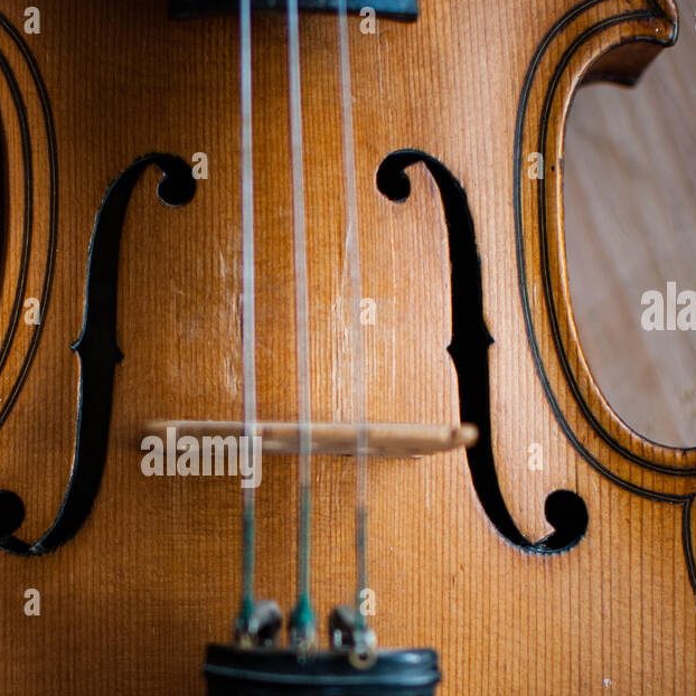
What's the z-distance of the f-hole near 477,356 from the camera? A rough figure will do. Tell me briefly. Estimated at 26 cm.
Estimate depth: the violin bridge near 328,438. A rough figure will do. Answer in a sentence. It's 24 cm away.
Give the depth of point 282,292 relative to the camera. A rough figure will do. Answer in a sentence. Its depth is about 26 cm.
What's the depth to point 68,295? A rough figure will do. Answer in a sentence. Point 68,295 sits about 26 cm away.
Guess how far point 342,59 is from the lens. A rough figure will do. Tell me briefly. 27 cm.
